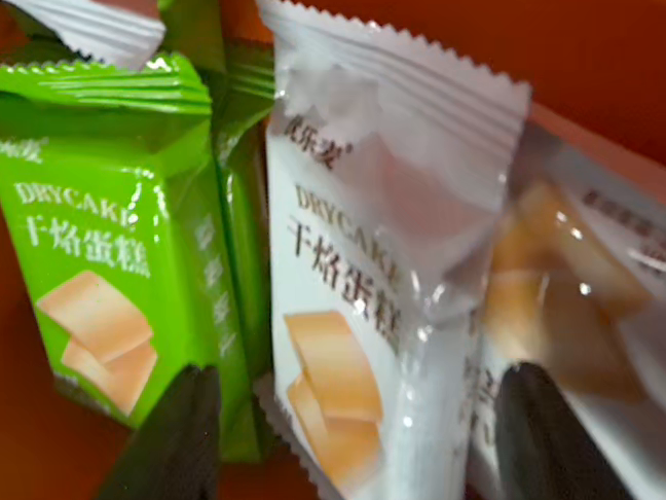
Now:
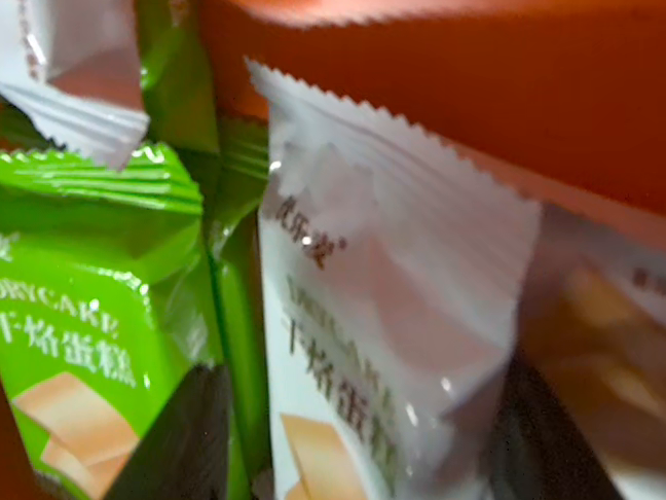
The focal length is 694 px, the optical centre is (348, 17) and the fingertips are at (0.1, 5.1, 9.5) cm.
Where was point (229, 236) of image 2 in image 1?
[234, 146]
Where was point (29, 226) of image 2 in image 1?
[56, 132]
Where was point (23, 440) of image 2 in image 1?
[44, 344]
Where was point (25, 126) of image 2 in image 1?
[53, 43]
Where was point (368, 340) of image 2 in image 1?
[375, 223]
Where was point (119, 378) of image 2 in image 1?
[135, 270]
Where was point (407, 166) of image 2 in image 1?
[409, 72]
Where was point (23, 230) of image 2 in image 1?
[51, 135]
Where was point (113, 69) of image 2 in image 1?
out of view
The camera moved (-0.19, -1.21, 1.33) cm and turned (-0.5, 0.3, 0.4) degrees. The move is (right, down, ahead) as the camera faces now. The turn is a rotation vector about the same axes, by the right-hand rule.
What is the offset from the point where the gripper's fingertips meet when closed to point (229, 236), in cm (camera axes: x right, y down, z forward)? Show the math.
Match in image 1: (234, 146)
Lens distortion: small
Without the rotation = (234, 146) rotated by (0.5, -0.3, -0.4) degrees = (231, 141)
Disparity in y = 141 - 236 = -95 px
Pixels from centre = 141 - 17 = 124 px
Depth = (focal length * move down - pixels from centre * move ahead) / disparity = (694 * (-1.21) - 124 * 1.33) / (-95) = (-839.74 - 164.92) / (-95) = -1004.66 / (-95) = 10.6 cm
Right of the camera ~ -1.8 cm
Down from the camera ~ 3.1 cm
From the fingertips = (right, down, depth) - fingertips = (-1.8, 3.1, 10.6) - (0.1, 5.1, 9.5) = (-1.9, -2.0, 1.1) cm
Would closing now pinch that exact spot? no
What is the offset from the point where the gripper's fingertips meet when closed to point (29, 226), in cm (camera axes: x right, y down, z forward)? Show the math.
Match in image 1: (56, 132)
Lens distortion: small
Without the rotation = (56, 132) rotated by (0.5, -0.3, -0.4) degrees = (53, 128)
Disparity in y = 128 - 226 = -98 px
Pixels from centre = 128 - 17 = 111 px
Depth = (focal length * move down - pixels from centre * move ahead) / disparity = (694 * (-1.21) - 111 * 1.33) / (-98) = (-839.74 - 147.63) / (-98) = -987.37 / (-98) = 10.1 cm
Right of the camera ~ -4.7 cm
Down from the camera ~ 2.8 cm
From the fingertips = (right, down, depth) - fingertips = (-4.7, 2.8, 10.1) - (0.1, 5.1, 9.5) = (-4.8, -2.3, 0.6) cm
Would closing now pinch that exact spot? maybe
